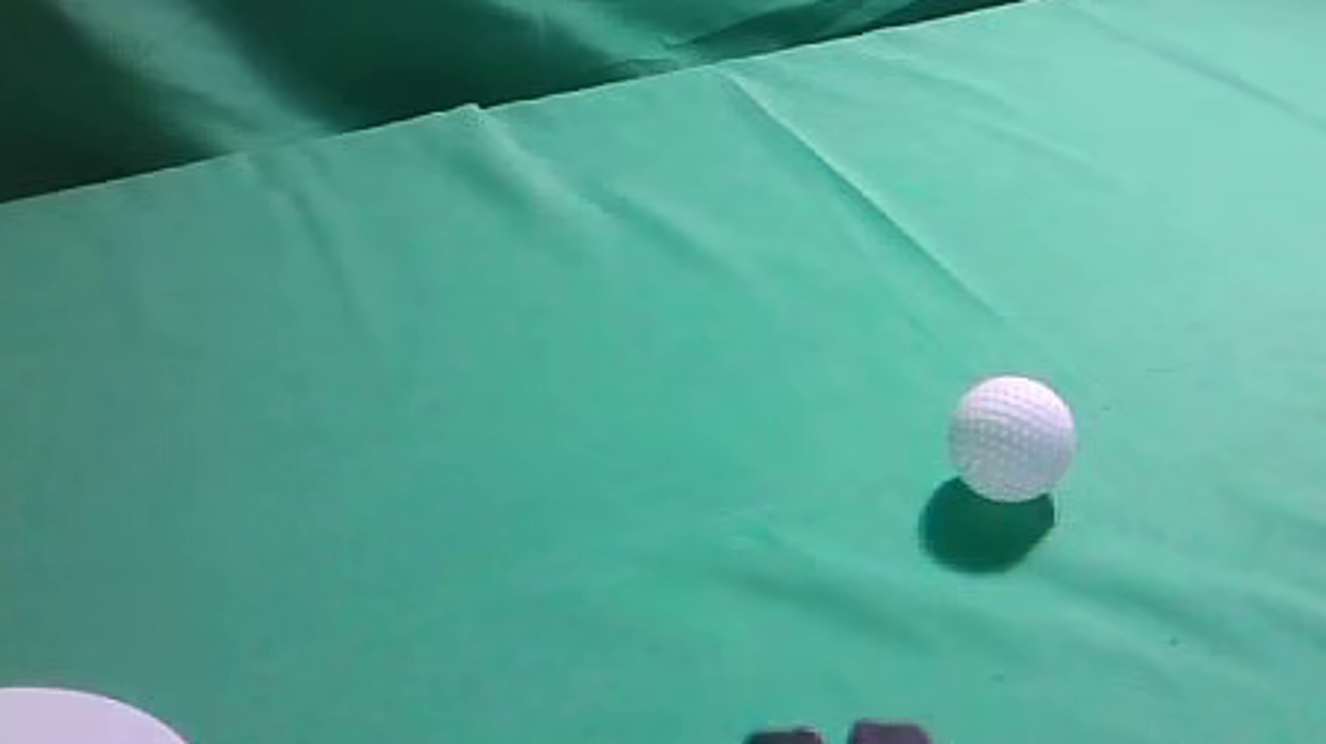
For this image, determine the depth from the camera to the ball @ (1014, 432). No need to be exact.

45cm or so.

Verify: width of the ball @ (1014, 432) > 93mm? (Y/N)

N.

